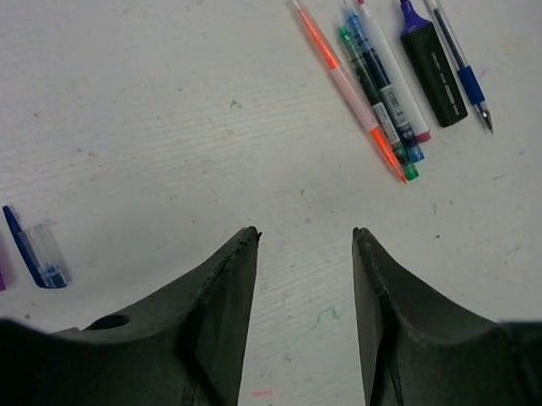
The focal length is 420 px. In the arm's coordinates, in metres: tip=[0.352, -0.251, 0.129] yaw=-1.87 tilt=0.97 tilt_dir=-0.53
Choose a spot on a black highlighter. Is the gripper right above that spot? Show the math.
Black highlighter: at (420, 41)
Going straight down, the gripper lands at: (257, 221)
Offset right in the image ≈ 0.109 m
Offset up in the image ≈ 0.125 m
Image right, in the arm's axes = (cos(yaw), sin(yaw)) = (cos(-1.87), sin(-1.87)) = (-0.295, -0.956)
Image up, in the arm's axes = (-sin(yaw), cos(yaw)) = (0.956, -0.295)
Move = offset right × image right + offset up × image up = 0.109 × (-0.295, -0.956) + 0.125 × (0.956, -0.295) = (0.087, -0.141) m
New position = tip + move = (0.352, -0.251) + (0.087, -0.141) = (0.439, -0.392) m
Length of the move = √(0.087² + (-0.141)²) = 0.166 m
Lined up (within 0.02 m)? 0.166 ≥ 0.02, so no
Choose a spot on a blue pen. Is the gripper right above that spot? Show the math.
Blue pen: at (466, 75)
Going straight down, the gripper lands at: (257, 221)
Offset right in the image ≈ 0.154 m
Offset up in the image ≈ 0.108 m
Image right, in the arm's axes = (cos(yaw), sin(yaw)) = (cos(-1.87), sin(-1.87)) = (-0.295, -0.956)
Image up, in the arm's axes = (-sin(yaw), cos(yaw)) = (0.956, -0.295)
Move = offset right × image right + offset up × image up = 0.154 × (-0.295, -0.956) + 0.108 × (0.956, -0.295) = (0.058, -0.179) m
New position = tip + move = (0.352, -0.251) + (0.058, -0.179) = (0.410, -0.430) m
Length of the move = √(0.058² + (-0.179)²) = 0.188 m
Lined up (within 0.02 m)? 0.188 ≥ 0.02, so no
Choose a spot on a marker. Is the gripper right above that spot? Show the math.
Marker: at (342, 80)
Going straight down, the gripper lands at: (257, 221)
Offset right in the image ≈ 0.053 m
Offset up in the image ≈ 0.093 m
Image right, in the arm's axes = (cos(yaw), sin(yaw)) = (cos(-1.87), sin(-1.87)) = (-0.295, -0.956)
Image up, in the arm's axes = (-sin(yaw), cos(yaw)) = (0.956, -0.295)
Move = offset right × image right + offset up × image up = 0.053 × (-0.295, -0.956) + 0.093 × (0.956, -0.295) = (0.073, -0.078) m
New position = tip + move = (0.352, -0.251) + (0.073, -0.078) = (0.425, -0.329) m
Length of the move = √(0.073² + (-0.078)²) = 0.107 m
Lined up (within 0.02 m)? 0.107 ≥ 0.02, so no
